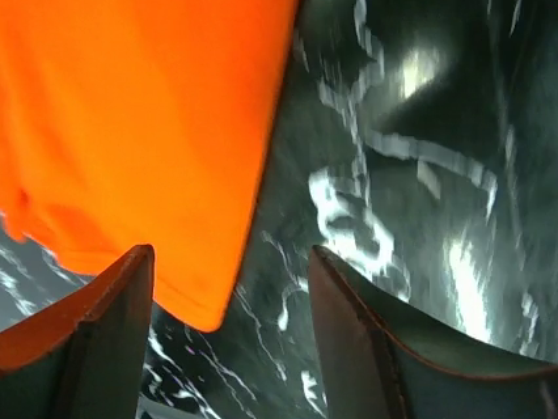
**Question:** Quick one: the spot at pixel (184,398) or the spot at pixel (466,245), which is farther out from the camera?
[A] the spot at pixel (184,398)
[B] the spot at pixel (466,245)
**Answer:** A

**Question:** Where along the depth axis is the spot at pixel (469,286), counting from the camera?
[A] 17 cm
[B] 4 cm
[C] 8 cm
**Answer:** A

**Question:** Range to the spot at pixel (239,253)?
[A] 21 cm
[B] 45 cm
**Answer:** A

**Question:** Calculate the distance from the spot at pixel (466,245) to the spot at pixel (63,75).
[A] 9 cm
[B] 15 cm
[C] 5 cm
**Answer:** B

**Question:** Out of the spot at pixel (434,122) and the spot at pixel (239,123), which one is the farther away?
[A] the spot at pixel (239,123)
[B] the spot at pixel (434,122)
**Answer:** A

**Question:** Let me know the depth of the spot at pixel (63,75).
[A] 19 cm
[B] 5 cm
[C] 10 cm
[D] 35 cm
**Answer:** A

